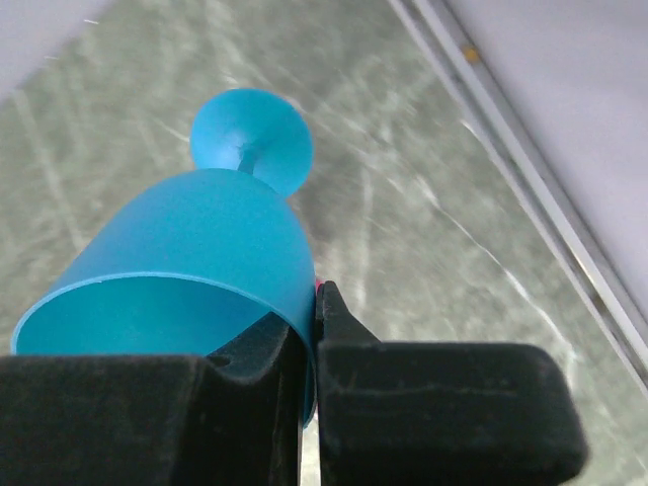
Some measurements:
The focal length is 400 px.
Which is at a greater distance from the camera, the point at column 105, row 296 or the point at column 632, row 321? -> point at column 632, row 321
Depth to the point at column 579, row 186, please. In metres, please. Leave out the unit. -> 0.340
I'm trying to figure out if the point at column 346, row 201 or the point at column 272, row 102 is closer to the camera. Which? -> point at column 272, row 102
